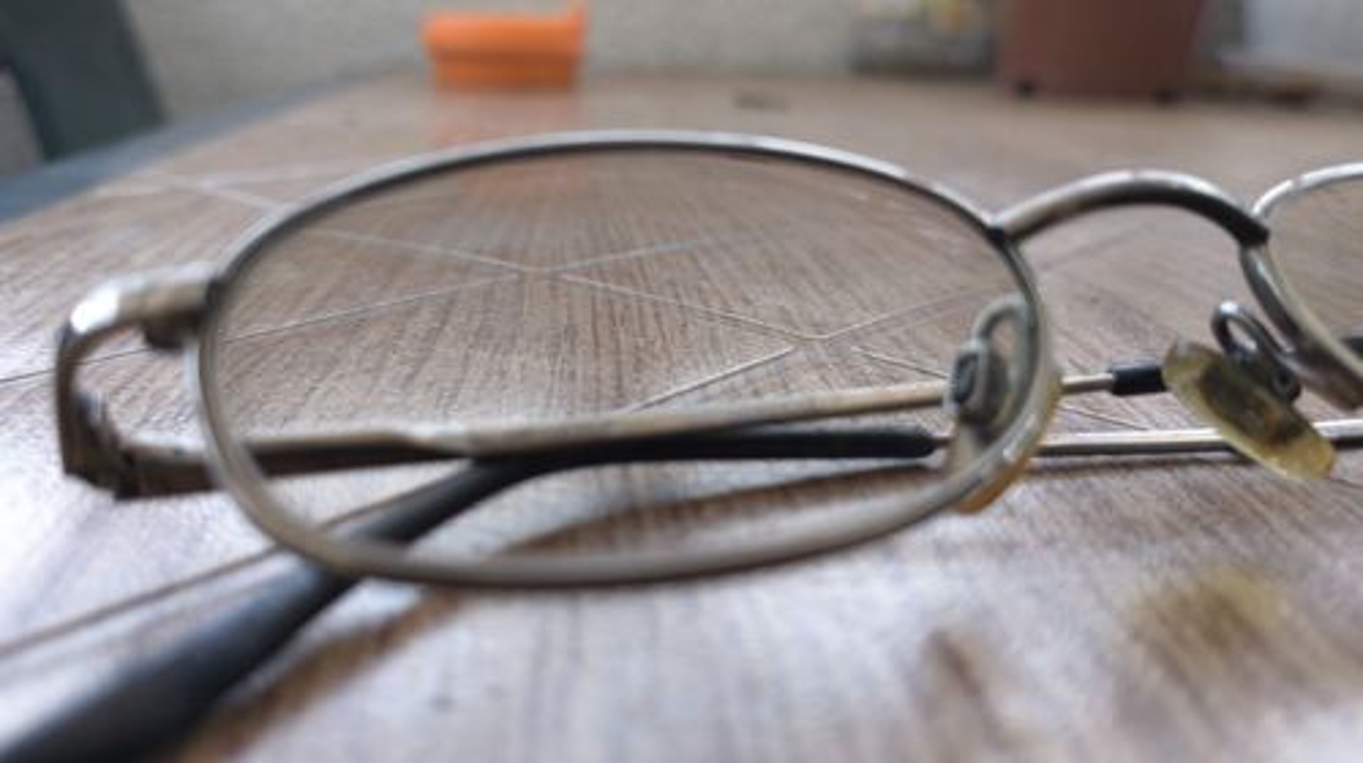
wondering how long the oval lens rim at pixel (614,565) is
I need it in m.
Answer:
0.042 m
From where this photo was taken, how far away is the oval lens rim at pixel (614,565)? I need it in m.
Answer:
0.073 m
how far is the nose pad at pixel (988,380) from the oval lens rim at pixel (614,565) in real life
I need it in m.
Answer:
0.029 m
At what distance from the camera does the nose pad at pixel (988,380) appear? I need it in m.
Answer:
0.090 m
